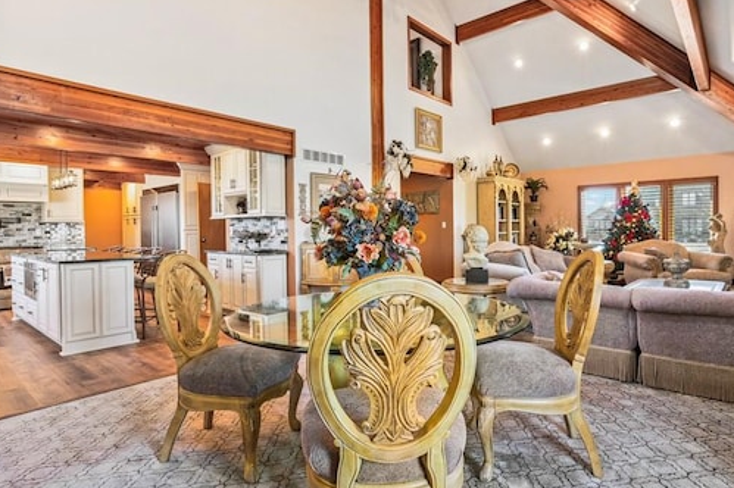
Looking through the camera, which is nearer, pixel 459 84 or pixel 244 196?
pixel 244 196

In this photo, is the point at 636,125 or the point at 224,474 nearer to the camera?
the point at 224,474

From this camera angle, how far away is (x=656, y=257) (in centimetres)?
591

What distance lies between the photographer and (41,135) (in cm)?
538

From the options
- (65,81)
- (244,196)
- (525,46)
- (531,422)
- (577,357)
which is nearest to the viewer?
(577,357)

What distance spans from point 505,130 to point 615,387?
658 centimetres

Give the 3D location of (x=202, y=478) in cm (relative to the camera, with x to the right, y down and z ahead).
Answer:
(-76, 108, 202)

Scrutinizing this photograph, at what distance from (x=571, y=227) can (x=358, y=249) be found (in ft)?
25.3

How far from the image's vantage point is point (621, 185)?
7.96 metres

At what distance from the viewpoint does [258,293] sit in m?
5.25

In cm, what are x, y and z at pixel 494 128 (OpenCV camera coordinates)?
(259, -233, 855)

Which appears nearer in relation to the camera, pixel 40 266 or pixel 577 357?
pixel 577 357

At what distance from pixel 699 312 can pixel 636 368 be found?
24.9 inches

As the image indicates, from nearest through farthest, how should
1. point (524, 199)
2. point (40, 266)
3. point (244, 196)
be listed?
point (40, 266) < point (244, 196) < point (524, 199)

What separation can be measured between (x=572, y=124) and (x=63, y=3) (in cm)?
747

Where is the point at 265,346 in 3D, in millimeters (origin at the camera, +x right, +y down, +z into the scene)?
(-380, 385, 1639)

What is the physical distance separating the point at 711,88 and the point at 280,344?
6082mm

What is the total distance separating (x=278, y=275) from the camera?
213 inches

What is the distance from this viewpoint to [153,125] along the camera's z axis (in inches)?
161

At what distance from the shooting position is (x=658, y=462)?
202 centimetres

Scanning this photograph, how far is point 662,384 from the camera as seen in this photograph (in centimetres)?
292

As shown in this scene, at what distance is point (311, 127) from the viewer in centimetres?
546

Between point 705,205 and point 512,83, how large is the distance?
12.8 ft
